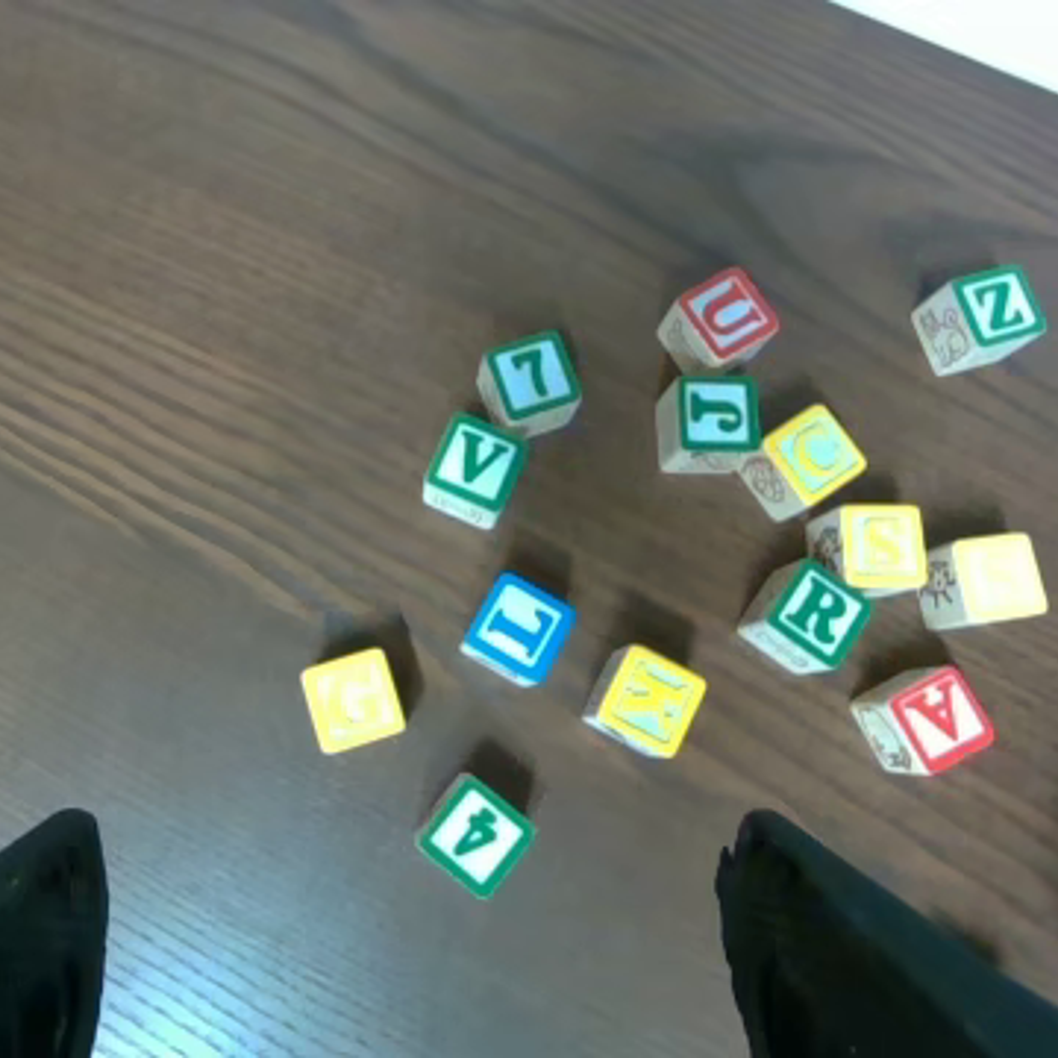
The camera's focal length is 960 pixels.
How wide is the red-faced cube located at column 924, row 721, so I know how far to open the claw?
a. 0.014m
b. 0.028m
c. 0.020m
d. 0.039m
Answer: d. 0.039m
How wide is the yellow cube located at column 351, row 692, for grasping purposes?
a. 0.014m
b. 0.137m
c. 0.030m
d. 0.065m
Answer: c. 0.030m
